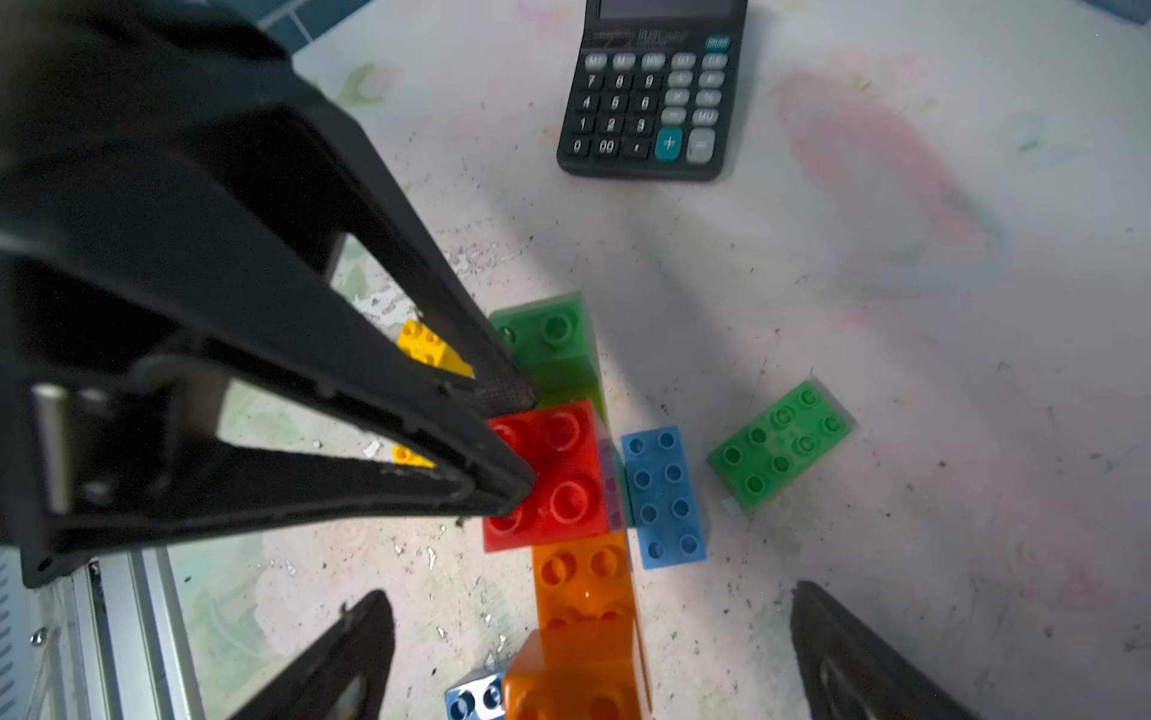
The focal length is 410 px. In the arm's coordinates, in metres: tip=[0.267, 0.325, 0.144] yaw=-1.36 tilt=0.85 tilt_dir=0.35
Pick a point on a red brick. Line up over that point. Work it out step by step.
Red brick: at (560, 474)
Going straight down, the gripper lands at: (596, 594)
Offset right in the picture ≈ -0.006 m
Offset up in the picture ≈ 0.027 m
Picture right, in the arm's axes = (cos(yaw), sin(yaw)) = (cos(-1.36), sin(-1.36)) = (0.209, -0.978)
Picture up, in the arm's axes = (-sin(yaw), cos(yaw)) = (0.978, 0.209)
Move = offset right · picture right + offset up · picture up = -0.006 · (0.209, -0.978) + 0.027 · (0.978, 0.209) = (0.025, 0.012) m
Target = tip + move = (0.267, 0.325) + (0.025, 0.012) = (0.292, 0.337) m
Distance to move = √(0.025² + 0.012²) = 0.028 m
Already lined up (within 0.02 m)? 0.028 ≥ 0.02, so no
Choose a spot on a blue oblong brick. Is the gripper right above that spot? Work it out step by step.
Blue oblong brick: at (662, 496)
Going straight down, the gripper lands at: (596, 594)
Offset right in the picture ≈ 0.023 m
Offset up in the picture ≈ 0.034 m
Picture right, in the arm's axes = (cos(yaw), sin(yaw)) = (cos(-1.36), sin(-1.36)) = (0.209, -0.978)
Picture up, in the arm's axes = (-sin(yaw), cos(yaw)) = (0.978, 0.209)
Move = offset right · picture right + offset up · picture up = 0.023 · (0.209, -0.978) + 0.034 · (0.978, 0.209) = (0.038, -0.015) m
Target = tip + move = (0.267, 0.325) + (0.038, -0.015) = (0.305, 0.310) m
Distance to move = √(0.038² + (-0.015)²) = 0.041 m
Lined up (within 0.02 m)? 0.041 ≥ 0.02, so no
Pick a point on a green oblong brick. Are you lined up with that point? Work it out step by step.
Green oblong brick: at (779, 443)
Going straight down, the gripper lands at: (596, 594)
Offset right in the picture ≈ 0.083 m
Offset up in the picture ≈ 0.058 m
Picture right, in the arm's axes = (cos(yaw), sin(yaw)) = (cos(-1.36), sin(-1.36)) = (0.209, -0.978)
Picture up, in the arm's axes = (-sin(yaw), cos(yaw)) = (0.978, 0.209)
Move = offset right · picture right + offset up · picture up = 0.083 · (0.209, -0.978) + 0.058 · (0.978, 0.209) = (0.074, -0.069) m
Target = tip + move = (0.267, 0.325) + (0.074, -0.069) = (0.341, 0.256) m
Distance to move = √(0.074² + (-0.069)²) = 0.101 m
Lined up (within 0.02 m)? 0.101 ≥ 0.02, so no
